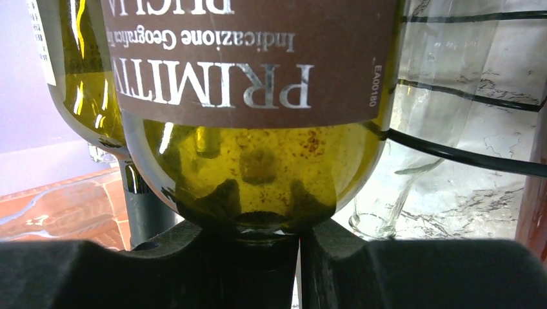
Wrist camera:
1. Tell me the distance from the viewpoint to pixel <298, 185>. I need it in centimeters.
6.8
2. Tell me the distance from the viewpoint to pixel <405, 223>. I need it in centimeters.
21.4
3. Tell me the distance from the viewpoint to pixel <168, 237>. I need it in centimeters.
8.1
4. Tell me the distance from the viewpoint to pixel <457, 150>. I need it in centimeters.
7.1
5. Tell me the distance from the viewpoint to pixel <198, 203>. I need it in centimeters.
7.3
